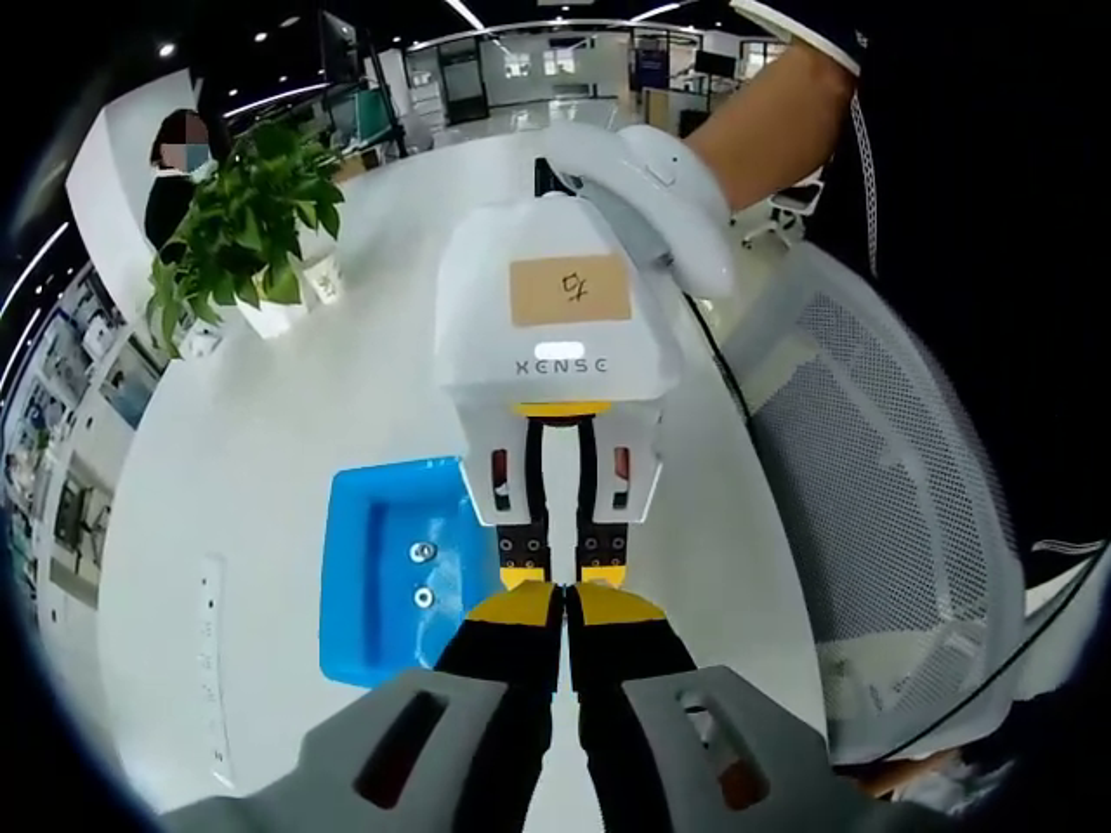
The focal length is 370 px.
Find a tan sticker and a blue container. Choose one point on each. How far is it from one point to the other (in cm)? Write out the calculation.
Tan sticker: pixel (552, 290), depth ≈ 7.4 cm
Blue container: pixel (394, 507), depth ≈ 29.2 cm
Offset across the image ≈ 17.9 cm
Depth offset = 29.2 − 7.4 = 21.8 cm
Distance = √(offset across the image² + depth offset²) = √(17.9² + 21.8²) = 28.2 cm
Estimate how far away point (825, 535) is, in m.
0.25
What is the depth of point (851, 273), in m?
0.22
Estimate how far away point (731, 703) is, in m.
0.04
